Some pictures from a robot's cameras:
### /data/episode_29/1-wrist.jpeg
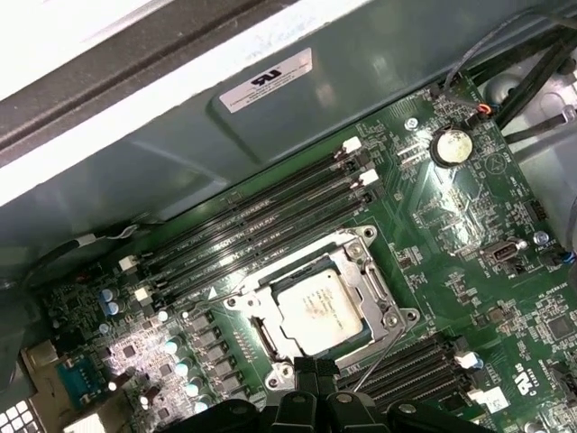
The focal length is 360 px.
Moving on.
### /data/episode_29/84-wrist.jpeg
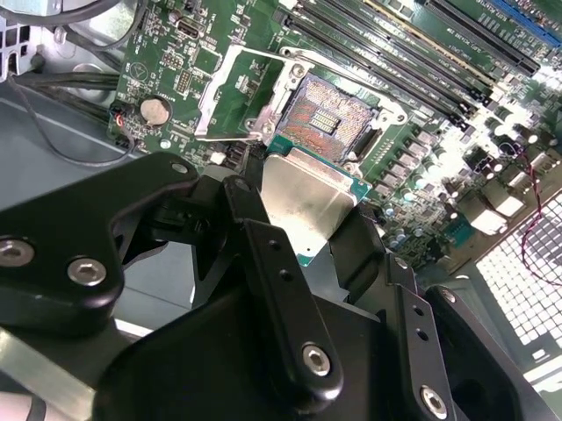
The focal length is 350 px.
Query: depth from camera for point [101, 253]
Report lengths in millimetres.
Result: 68 mm.
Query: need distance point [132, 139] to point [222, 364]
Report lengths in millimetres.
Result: 232 mm.
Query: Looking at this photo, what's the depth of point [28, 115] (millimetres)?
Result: 248 mm.
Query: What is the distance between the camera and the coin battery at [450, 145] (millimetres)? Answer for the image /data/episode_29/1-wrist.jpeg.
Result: 206 mm.
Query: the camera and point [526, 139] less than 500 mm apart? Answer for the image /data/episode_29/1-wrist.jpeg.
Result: Yes.
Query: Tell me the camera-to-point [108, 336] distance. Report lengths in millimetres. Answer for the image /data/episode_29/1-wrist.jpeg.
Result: 229 mm.
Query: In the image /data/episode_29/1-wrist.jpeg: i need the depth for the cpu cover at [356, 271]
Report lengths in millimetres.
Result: 209 mm.
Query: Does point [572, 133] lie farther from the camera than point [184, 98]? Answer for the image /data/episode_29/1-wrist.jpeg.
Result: Yes.
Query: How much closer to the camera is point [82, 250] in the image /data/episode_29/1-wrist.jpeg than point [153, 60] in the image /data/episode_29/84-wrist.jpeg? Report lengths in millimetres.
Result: 39 mm.
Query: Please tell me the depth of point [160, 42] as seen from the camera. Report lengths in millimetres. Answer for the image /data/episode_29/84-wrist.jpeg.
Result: 229 mm.
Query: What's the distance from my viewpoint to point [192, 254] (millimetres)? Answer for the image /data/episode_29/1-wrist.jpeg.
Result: 223 mm.
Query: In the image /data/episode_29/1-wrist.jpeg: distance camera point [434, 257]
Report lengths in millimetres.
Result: 213 mm.
